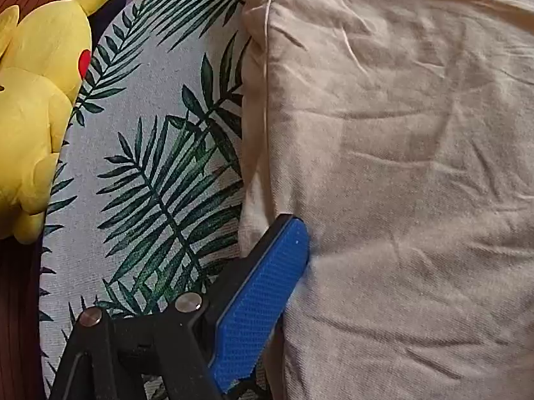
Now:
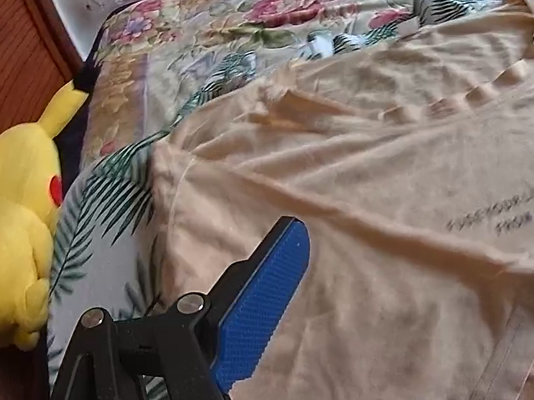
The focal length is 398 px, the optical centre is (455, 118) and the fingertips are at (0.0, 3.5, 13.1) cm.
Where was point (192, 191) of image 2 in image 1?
out of view
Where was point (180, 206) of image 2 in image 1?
out of view
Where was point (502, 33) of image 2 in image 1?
out of view
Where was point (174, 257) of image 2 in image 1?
[271, 31]
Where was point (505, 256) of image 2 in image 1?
out of view
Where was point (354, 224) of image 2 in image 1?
[506, 8]
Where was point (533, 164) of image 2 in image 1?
out of view
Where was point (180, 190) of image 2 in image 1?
out of view
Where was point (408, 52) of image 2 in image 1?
out of view
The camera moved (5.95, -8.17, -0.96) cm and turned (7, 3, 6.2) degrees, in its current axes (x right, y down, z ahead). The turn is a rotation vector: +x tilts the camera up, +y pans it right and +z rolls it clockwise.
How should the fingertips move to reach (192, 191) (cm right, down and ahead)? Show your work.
Same point in image 1: out of view, so can't triangulate
Depth by eye: about 19.4 cm
Right of the camera: about -15.5 cm
Down from the camera: about 4.3 cm
From the fingertips = (right, down, depth) - fingertips = (-15.5, 4.3, 19.4) - (0.0, 3.5, 13.1) = (-15.5, 0.8, 6.3) cm
Would closing now pinch that exact spot? no
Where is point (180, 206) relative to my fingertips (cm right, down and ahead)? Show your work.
Same point in image 1: out of view, so can't triangulate
Depth by eye: about 18.3 cm
Right of the camera: about -15.7 cm
Down from the camera: about 5.0 cm
From the fingertips = (right, down, depth) - fingertips = (-15.7, 5.0, 18.3) - (0.0, 3.5, 13.1) = (-15.7, 1.5, 5.2) cm
Would closing now pinch that exact spot? no
